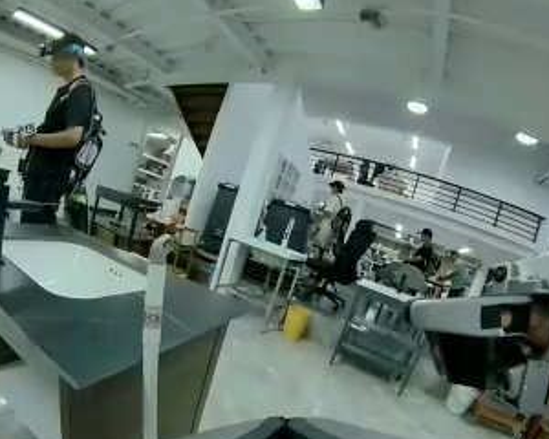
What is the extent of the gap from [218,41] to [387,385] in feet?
13.422

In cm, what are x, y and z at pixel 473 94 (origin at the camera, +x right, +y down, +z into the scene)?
(186.5, -129.6, 232.2)

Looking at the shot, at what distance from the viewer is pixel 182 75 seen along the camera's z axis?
3883 millimetres

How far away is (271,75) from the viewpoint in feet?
10.635

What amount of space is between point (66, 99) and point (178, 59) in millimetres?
2940

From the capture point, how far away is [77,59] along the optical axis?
141.9 centimetres

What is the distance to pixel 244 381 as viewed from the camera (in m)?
1.495

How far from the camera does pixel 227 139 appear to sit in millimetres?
3637

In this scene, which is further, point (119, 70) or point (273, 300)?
point (119, 70)

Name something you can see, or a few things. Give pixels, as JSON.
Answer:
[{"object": "handle", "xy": [154, 352]}]

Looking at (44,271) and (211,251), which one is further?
(211,251)

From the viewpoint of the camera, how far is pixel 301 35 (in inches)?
107.48

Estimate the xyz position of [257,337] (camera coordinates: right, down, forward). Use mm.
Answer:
(-157, 1024, 2257)

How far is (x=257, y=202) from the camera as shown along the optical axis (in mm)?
3044

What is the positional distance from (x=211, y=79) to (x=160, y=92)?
173.3cm

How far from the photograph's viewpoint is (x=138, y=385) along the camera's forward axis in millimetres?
377

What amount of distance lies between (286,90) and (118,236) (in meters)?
2.755

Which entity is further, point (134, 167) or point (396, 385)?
point (134, 167)
